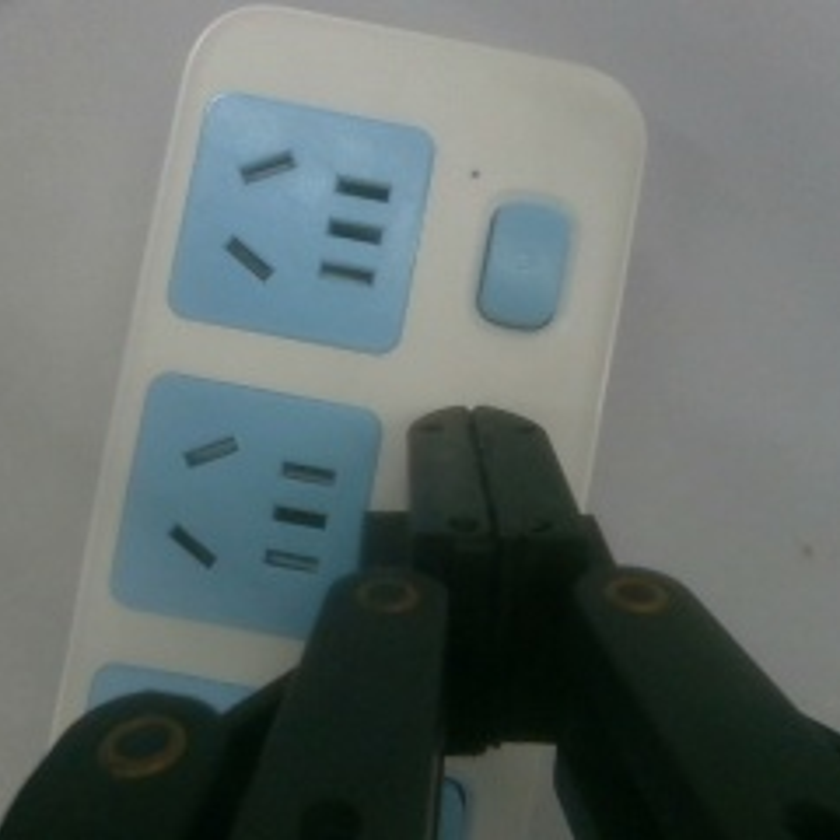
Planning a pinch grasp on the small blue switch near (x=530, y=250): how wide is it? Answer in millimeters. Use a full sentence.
From the image, the width of the small blue switch near (x=530, y=250) is estimated at 11 millimeters.
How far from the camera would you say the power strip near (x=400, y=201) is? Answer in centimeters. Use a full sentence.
In this image, the depth of the power strip near (x=400, y=201) is roughly 11.1 centimeters.
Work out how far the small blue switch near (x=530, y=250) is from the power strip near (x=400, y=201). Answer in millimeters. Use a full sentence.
Measured point to point, the small blue switch near (x=530, y=250) and the power strip near (x=400, y=201) are 20 millimeters apart.
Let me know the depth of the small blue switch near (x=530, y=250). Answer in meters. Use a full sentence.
The distance between the lens and the small blue switch near (x=530, y=250) is 0.110 meters.
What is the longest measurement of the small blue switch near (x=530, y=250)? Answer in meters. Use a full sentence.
End to end, the small blue switch near (x=530, y=250) spans about 0.019 meters.
